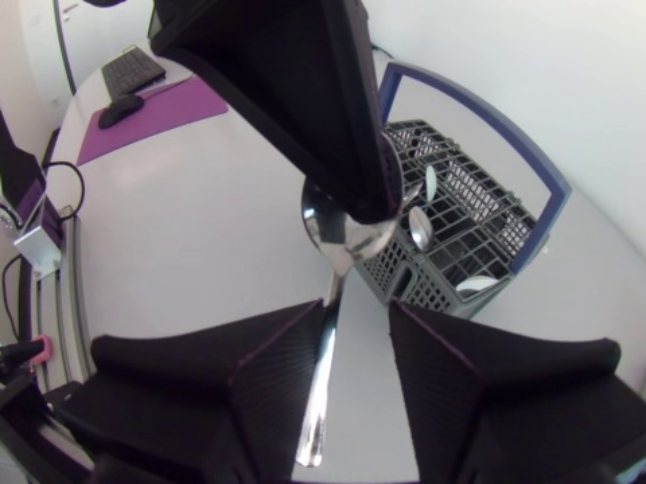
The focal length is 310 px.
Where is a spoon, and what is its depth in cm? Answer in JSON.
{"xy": [419, 221], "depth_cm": 23.7}
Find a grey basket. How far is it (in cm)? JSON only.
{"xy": [482, 221], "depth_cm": 27.3}
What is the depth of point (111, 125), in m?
0.482
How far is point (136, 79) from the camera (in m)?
0.592
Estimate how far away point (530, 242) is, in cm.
21.3
